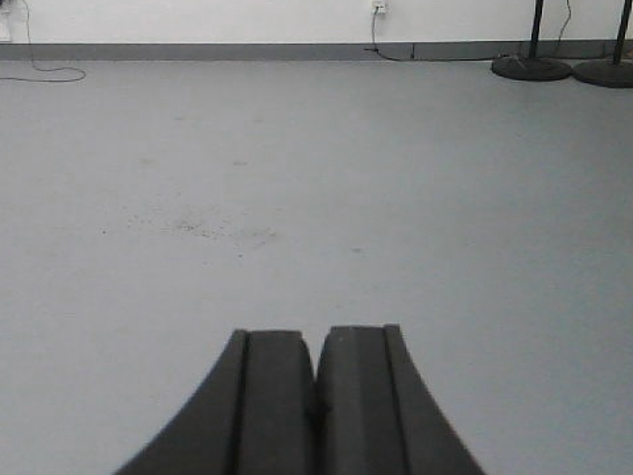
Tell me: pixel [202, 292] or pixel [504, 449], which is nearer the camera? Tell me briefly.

Closer: pixel [504, 449]

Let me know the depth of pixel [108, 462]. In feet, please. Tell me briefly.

Depth: 4.0 ft.

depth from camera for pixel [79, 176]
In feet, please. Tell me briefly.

7.5 ft or so.

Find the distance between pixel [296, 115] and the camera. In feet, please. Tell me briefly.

That's 9.1 ft.

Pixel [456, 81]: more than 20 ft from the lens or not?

no

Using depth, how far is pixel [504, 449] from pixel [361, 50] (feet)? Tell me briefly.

Estimated: 8.8 ft.

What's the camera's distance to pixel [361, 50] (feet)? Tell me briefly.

11.5 ft or so.

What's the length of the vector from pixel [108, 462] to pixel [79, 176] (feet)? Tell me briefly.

That's roughly 4.3 ft.

